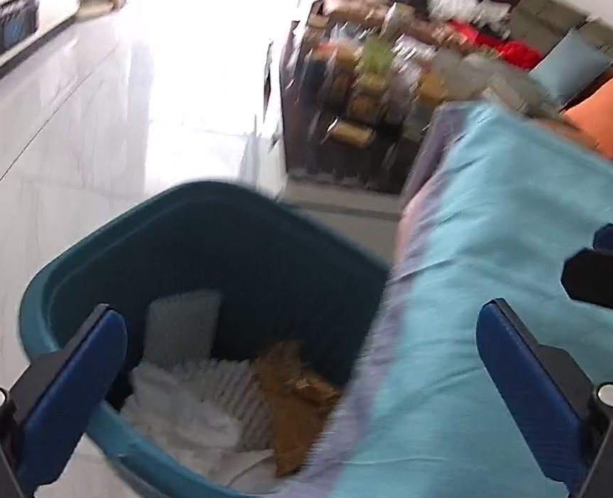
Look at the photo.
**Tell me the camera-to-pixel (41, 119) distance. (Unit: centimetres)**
Pixel (41, 119) sits about 136.5 cm away.

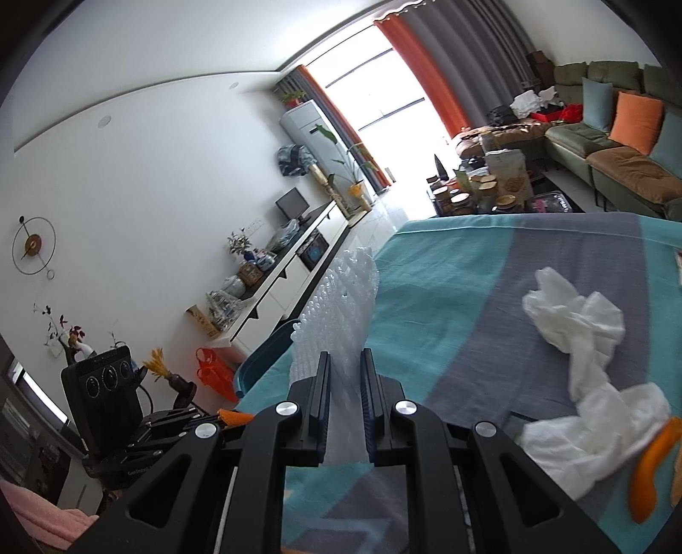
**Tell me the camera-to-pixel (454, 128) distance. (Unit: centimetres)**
Pixel (454, 128) sits about 262.4 cm away.

